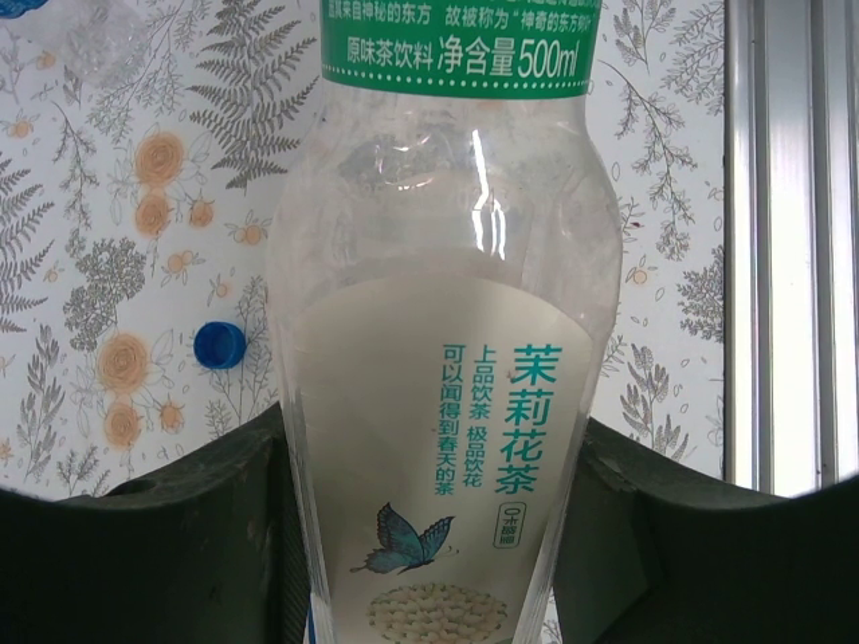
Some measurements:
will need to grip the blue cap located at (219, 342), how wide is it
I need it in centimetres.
3.3

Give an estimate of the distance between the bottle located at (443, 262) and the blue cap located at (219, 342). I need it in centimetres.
30.6

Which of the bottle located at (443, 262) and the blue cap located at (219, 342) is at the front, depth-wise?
bottle

